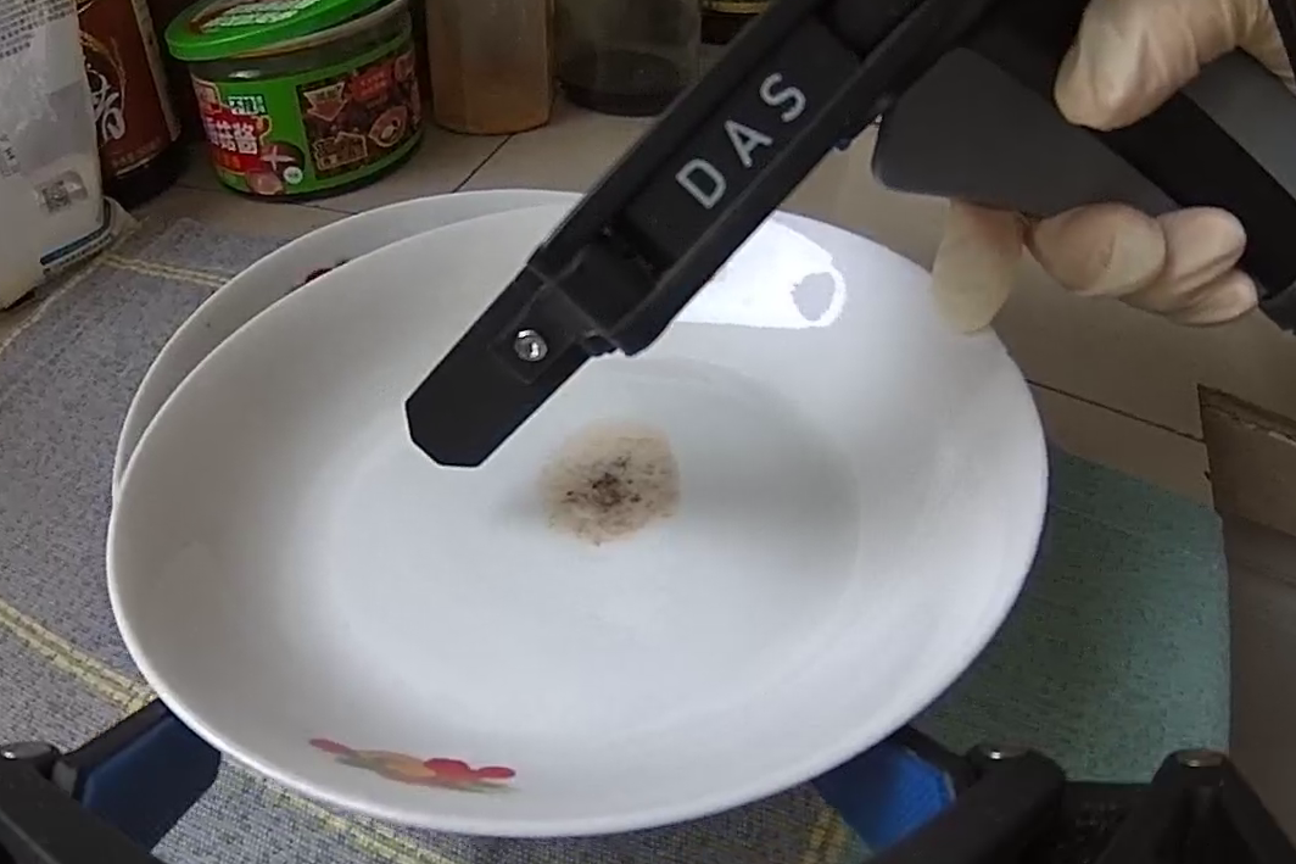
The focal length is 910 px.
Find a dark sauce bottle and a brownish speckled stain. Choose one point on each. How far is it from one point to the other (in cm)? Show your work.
Dark sauce bottle: at (119, 44), depth ≈ 31.8 cm
Brownish speckled stain: at (608, 488), depth ≈ 17.2 cm
Difference across the image ≈ 25.5 cm
Depth difference = 31.8 - 17.2 = 14.6 cm
Total distance = √(difference across the image² + depth difference²) = √(25.5² + 14.6²) = 29.4 cm
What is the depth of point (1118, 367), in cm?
26.6
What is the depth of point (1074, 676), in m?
0.19
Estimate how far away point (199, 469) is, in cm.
16.5
